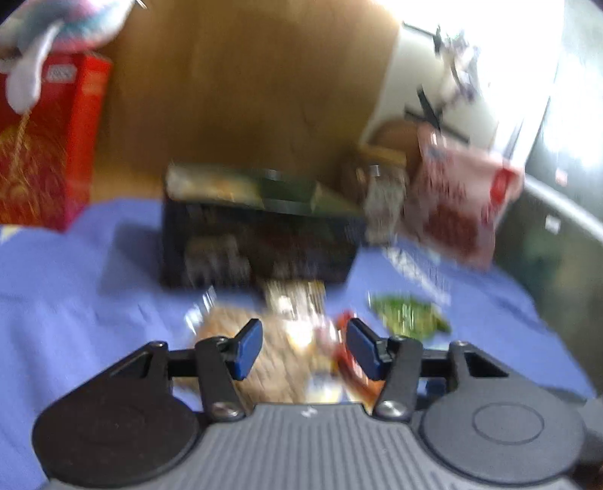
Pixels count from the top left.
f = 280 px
farther item, the large pink-red snack bag at <460, 199> vs the brown wooden board at <245, 82> - The large pink-red snack bag.
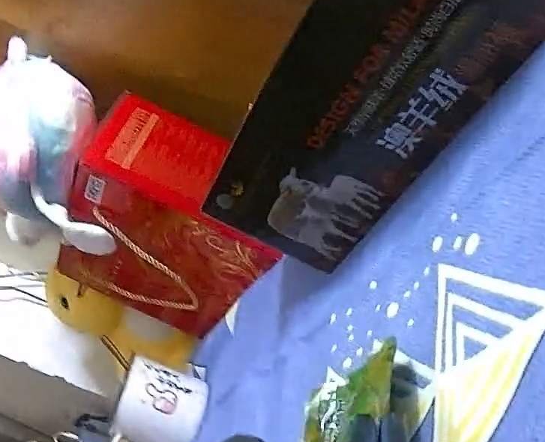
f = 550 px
farther item, pixel <452, 103> vs pixel <115, 105> - Pixel <115, 105>.
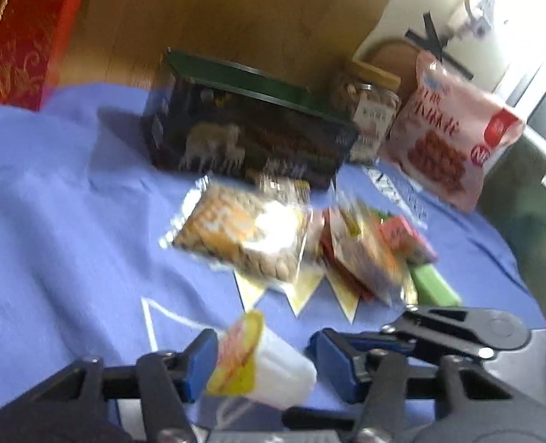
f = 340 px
farther item, the dark box at <251, 126> vs the jar at <364, 113> - The jar.
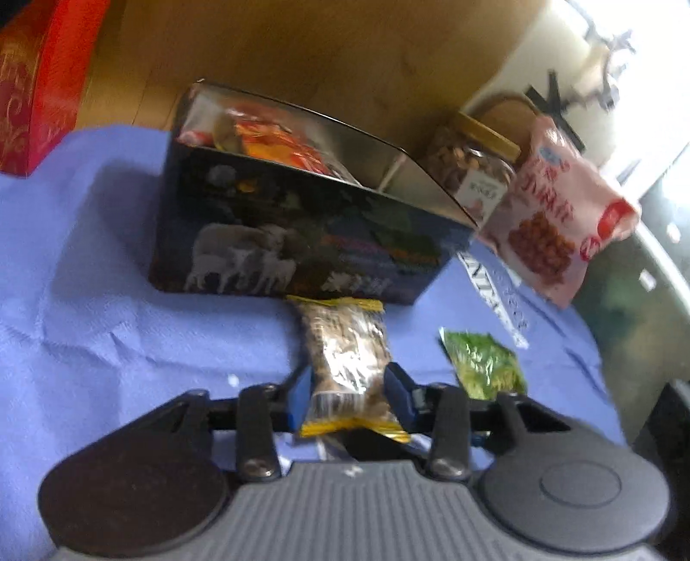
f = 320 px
farther item, the open dark tin at <302, 233> vs the green snack packet at <483, 367> - The green snack packet.
